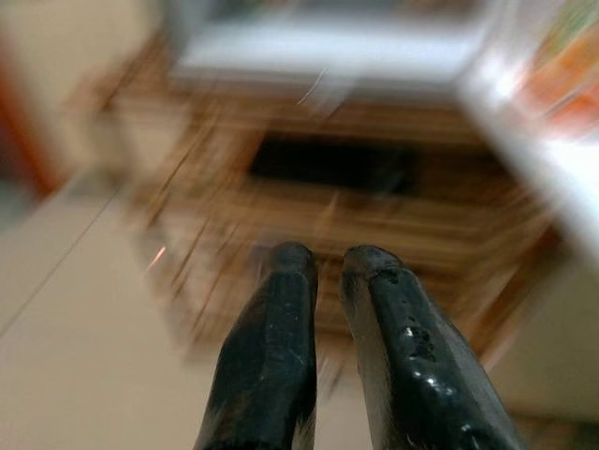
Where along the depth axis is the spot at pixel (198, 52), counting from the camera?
It's about 44.3 centimetres away.

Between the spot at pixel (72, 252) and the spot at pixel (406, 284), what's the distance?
Straight line: 109.0 centimetres.

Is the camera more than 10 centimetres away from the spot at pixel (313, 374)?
no

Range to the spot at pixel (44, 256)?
Looks like 96.6 centimetres.

